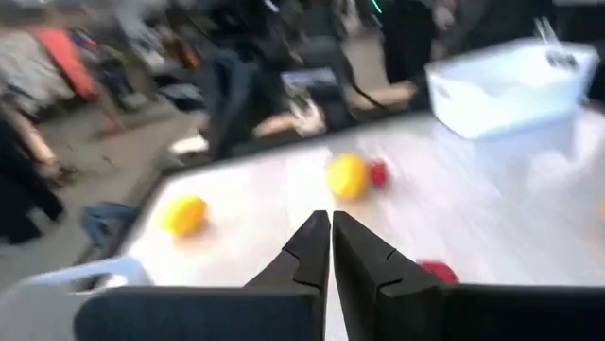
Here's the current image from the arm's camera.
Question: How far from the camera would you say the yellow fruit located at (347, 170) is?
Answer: about 389 mm

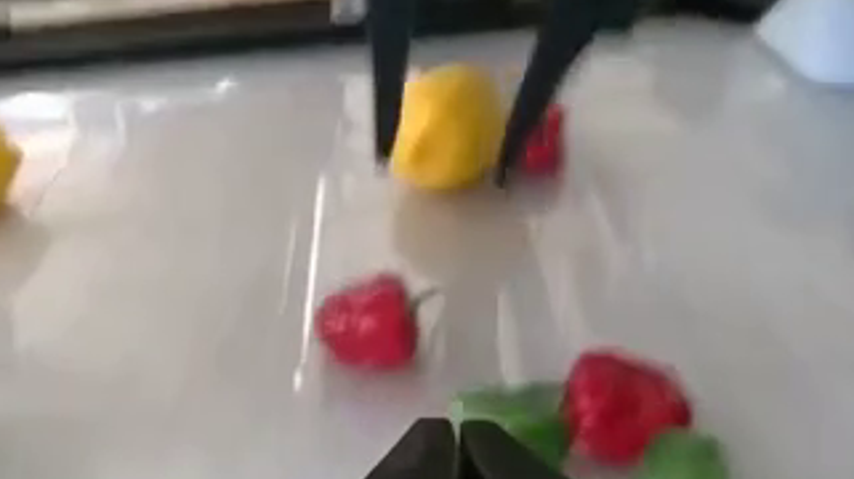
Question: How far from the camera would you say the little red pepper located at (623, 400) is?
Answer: about 235 mm

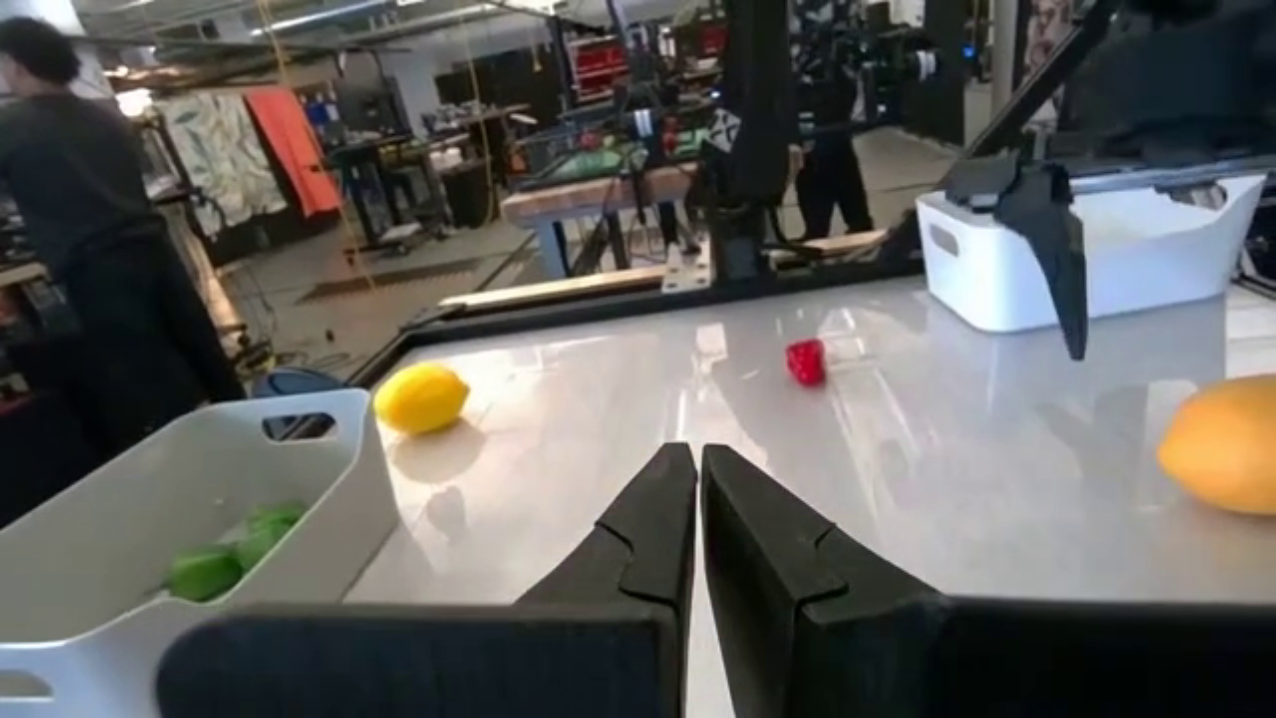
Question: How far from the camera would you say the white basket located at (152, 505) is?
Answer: about 374 mm

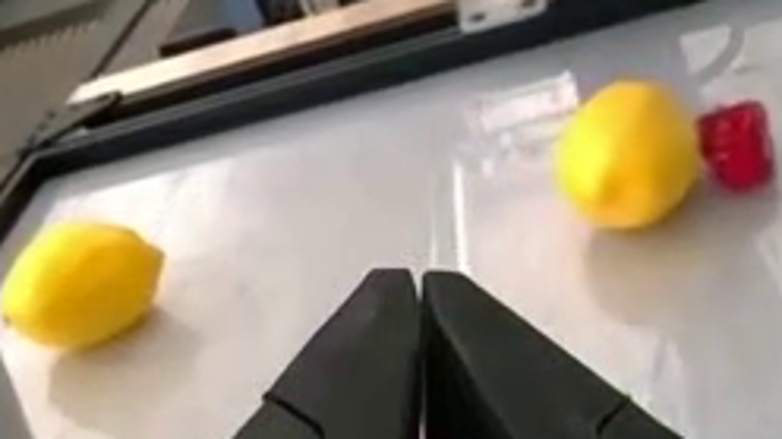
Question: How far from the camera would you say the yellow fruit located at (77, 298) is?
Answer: about 428 mm

